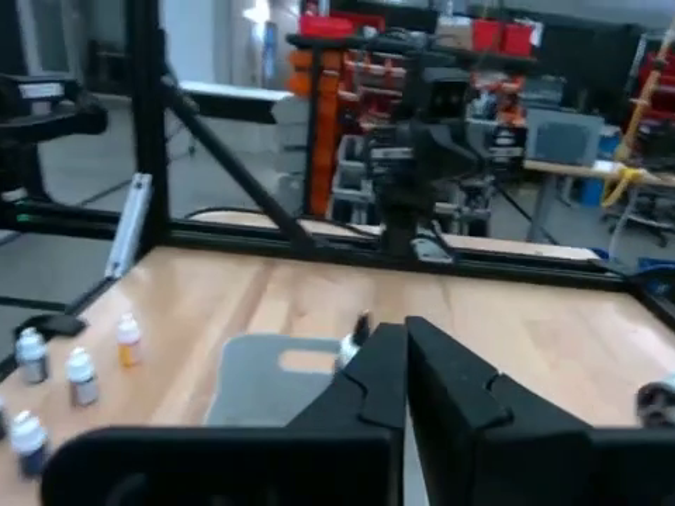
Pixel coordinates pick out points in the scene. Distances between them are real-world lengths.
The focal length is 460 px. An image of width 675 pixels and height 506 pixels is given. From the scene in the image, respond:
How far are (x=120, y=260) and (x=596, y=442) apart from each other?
0.64 metres

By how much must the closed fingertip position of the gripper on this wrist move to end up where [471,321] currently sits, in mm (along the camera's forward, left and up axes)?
(451, -151, -66)

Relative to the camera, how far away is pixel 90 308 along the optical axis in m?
0.52

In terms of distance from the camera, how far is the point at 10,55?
256.6cm

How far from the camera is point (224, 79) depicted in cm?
439.1

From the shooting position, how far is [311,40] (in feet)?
7.56

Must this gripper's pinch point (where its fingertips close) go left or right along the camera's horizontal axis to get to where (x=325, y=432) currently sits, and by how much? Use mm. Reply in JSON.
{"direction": "left", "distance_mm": 17}

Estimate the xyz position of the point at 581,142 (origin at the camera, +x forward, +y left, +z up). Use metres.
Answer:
(2.048, -1.128, 0.510)

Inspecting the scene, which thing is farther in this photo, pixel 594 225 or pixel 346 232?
pixel 594 225

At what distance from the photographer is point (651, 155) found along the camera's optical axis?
2.40 metres

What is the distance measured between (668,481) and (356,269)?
0.64 m

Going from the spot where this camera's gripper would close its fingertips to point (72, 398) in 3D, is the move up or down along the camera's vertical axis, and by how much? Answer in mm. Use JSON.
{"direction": "down", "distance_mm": 102}

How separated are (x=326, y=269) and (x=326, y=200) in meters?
1.90

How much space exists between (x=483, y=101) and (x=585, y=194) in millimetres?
2229

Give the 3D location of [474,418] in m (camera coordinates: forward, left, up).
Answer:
(0.061, -0.019, -0.022)

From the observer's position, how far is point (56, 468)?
3.8 centimetres

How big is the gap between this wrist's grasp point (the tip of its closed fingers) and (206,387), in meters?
0.35

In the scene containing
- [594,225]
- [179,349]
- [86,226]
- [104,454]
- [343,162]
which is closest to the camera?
[104,454]

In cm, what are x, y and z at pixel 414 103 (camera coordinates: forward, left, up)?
(53.1, -9.0, 17.5)

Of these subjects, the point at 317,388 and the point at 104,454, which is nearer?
the point at 104,454

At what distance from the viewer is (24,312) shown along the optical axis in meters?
1.91

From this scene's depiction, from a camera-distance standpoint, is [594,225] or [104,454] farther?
[594,225]

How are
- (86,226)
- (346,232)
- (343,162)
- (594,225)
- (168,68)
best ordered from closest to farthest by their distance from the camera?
(168,68)
(86,226)
(346,232)
(343,162)
(594,225)

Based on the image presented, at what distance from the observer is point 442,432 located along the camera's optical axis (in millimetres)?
73

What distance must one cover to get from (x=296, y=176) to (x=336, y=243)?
2.06 metres

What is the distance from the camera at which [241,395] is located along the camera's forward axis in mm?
355

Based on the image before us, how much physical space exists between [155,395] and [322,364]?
0.482ft
